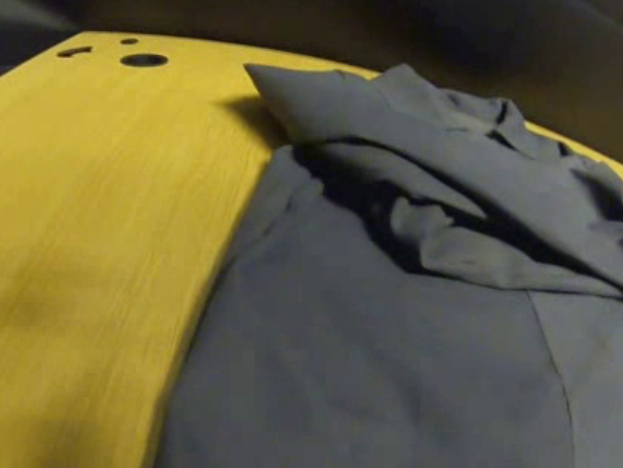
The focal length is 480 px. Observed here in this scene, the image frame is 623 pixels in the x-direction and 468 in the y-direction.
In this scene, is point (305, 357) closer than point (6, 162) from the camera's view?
Yes

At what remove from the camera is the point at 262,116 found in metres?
0.42

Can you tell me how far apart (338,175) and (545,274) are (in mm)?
158

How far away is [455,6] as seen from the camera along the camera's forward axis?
1.651 feet

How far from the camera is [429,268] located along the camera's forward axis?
0.28 metres

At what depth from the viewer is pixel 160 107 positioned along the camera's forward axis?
0.40 m

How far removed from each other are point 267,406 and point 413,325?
0.10 metres

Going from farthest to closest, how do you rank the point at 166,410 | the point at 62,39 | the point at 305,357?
the point at 62,39, the point at 305,357, the point at 166,410

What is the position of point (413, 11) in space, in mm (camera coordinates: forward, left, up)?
(520, -139, 315)

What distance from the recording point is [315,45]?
590 mm

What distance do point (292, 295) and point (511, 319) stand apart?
0.448 feet

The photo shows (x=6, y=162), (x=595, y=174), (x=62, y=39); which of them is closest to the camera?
(x=6, y=162)

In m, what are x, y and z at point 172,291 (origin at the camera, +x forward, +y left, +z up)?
(0.222, 0.067, -0.031)

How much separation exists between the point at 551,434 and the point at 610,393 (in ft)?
0.23

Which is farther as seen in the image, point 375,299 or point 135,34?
point 135,34

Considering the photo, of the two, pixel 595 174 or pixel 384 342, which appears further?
pixel 595 174

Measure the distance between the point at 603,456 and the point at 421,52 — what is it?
54.6cm

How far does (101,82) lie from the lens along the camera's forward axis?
0.43 metres

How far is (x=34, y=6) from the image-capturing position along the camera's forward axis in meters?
0.51

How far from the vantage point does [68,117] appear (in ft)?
1.18

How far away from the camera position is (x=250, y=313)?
0.717 feet

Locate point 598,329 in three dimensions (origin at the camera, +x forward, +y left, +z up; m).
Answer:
(0.278, -0.201, -0.059)

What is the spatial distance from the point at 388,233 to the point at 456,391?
0.12 metres
